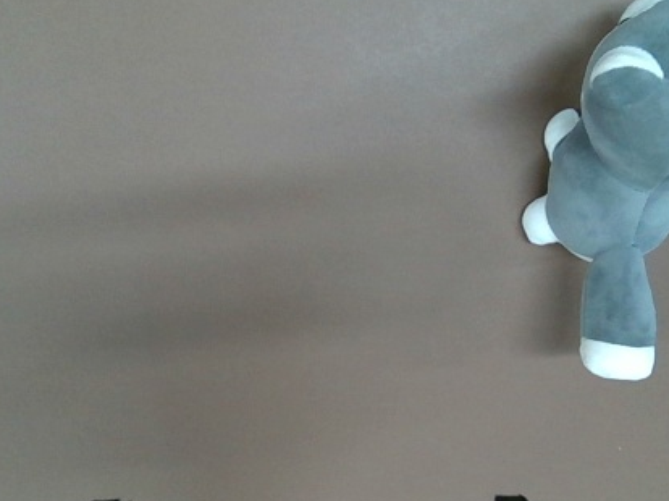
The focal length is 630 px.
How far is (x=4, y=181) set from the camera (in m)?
0.535

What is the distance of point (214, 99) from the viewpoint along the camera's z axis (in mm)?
517

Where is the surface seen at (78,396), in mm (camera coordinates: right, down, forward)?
(-238, 137, 581)

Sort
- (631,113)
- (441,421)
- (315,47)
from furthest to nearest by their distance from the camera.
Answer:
(441,421), (315,47), (631,113)

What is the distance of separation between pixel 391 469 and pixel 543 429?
150 mm

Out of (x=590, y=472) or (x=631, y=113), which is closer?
(x=631, y=113)

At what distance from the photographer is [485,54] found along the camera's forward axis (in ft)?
1.654

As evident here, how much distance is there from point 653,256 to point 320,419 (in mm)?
334

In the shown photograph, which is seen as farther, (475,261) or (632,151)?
(475,261)

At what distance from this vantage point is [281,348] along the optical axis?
1.860ft

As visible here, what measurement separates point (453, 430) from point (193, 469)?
9.96 inches

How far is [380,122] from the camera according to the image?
20.42 inches

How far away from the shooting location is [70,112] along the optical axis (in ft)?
1.708

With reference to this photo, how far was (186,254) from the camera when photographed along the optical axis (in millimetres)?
548

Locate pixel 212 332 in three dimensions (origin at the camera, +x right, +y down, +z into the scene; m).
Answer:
(-0.110, 0.074, 0.564)

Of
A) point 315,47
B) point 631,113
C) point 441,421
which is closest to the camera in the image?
point 631,113

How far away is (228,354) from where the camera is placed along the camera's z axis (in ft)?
1.868

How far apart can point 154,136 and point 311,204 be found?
5.54 inches

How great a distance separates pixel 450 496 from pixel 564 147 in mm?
351

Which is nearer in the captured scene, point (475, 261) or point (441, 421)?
point (475, 261)

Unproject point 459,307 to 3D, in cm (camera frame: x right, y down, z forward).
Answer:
(11.2, 5.2, 55.5)

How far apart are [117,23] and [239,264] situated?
0.216 m

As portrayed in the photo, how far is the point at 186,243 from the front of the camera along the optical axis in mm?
545
